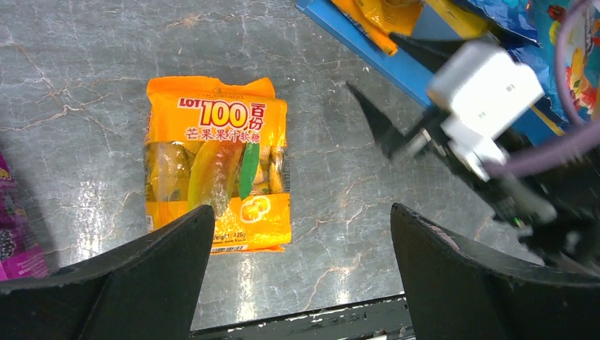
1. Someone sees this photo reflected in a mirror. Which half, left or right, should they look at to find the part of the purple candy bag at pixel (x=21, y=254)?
right
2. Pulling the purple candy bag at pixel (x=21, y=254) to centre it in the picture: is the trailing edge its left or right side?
left
